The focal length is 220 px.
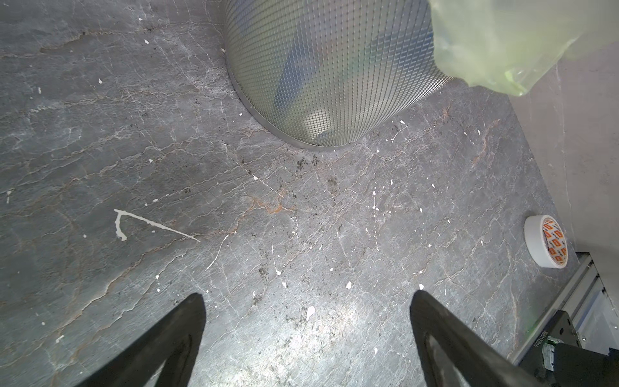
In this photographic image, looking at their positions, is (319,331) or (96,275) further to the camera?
(319,331)

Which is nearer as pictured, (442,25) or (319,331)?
(442,25)

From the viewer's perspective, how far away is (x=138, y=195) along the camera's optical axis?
18.7cm

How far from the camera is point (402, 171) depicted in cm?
32.0

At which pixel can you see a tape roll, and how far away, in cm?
(547, 241), 40.6 cm

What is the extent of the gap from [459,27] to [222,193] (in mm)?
206

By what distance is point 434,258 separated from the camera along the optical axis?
307mm

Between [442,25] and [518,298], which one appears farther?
[518,298]

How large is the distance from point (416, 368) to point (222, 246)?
0.261 m

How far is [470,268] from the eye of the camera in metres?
0.332

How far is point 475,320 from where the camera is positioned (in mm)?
312

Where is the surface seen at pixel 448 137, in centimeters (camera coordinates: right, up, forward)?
(24.7, 7.5, 38.6)

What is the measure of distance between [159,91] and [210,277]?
0.173 meters

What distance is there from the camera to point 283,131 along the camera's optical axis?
239 mm

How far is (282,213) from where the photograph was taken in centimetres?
23.4

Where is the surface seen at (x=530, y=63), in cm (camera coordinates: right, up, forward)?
(10.4, 5.3, 10.2)

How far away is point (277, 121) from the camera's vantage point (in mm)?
229

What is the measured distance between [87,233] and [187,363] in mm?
155
